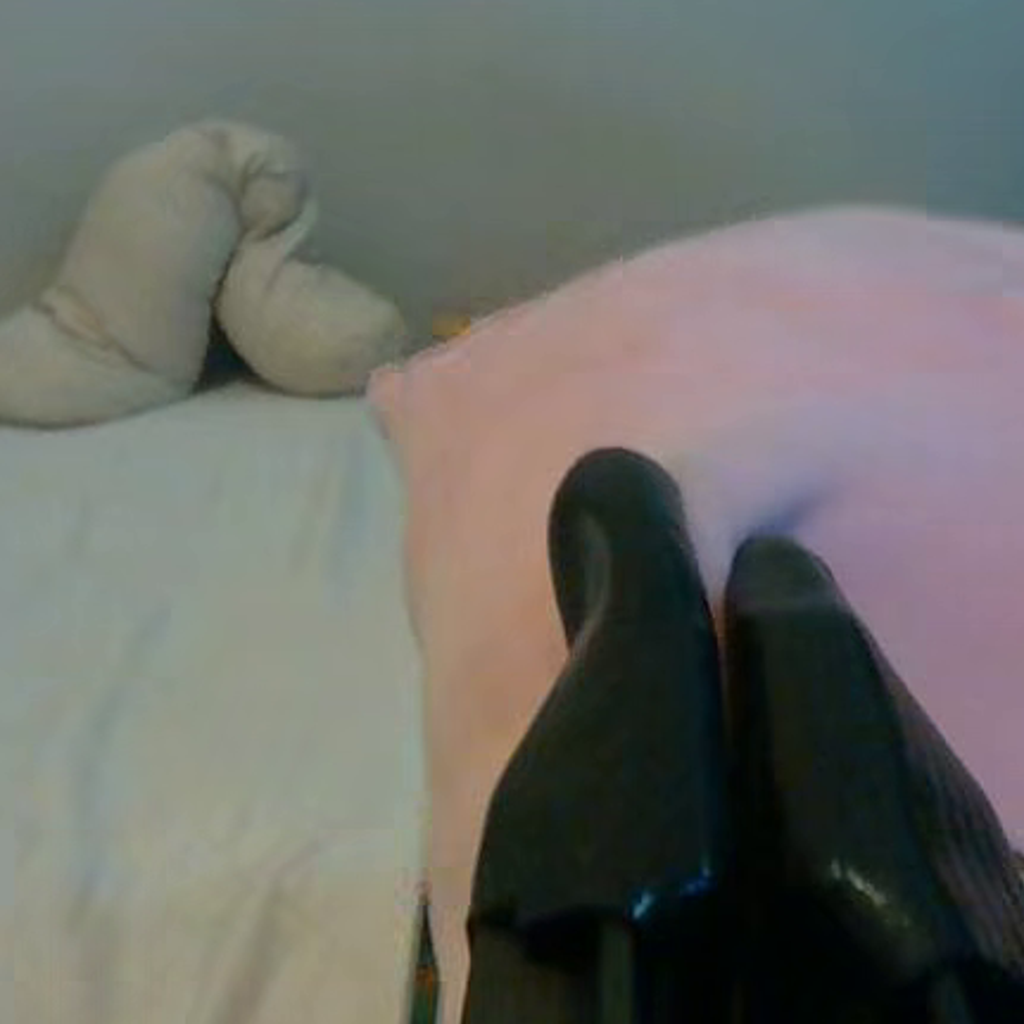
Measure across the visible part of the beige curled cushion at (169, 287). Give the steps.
Actual span ≈ 27.2 cm
Opposite edges: (153, 143), (182, 398)
Span in pixels = √((182 − 153)² + (398 − 143)²) = 257 px
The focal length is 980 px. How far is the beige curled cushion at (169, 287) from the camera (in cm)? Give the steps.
Depth = focal length × actual span ÷ span in pixels = 980 × 27.2 ÷ 257 = 103.7 cm
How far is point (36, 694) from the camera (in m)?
0.595
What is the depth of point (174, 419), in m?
1.059
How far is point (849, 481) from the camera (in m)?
0.125
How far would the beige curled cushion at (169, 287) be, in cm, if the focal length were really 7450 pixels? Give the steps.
Depth = focal length × actual span ÷ span in pixels = 7450 × 27.2 ÷ 257 = 788.5 cm
